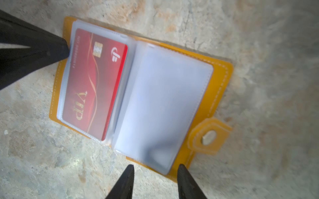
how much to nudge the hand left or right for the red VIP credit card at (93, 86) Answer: Left by 5.5 cm.
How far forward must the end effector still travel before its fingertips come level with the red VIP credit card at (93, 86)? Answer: 4.1 cm.
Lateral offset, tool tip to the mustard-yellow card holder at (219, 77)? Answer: Right by 5.3 cm.
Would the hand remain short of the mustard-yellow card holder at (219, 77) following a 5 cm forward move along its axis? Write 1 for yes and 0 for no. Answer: 0
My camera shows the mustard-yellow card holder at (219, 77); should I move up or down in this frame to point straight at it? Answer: Up.
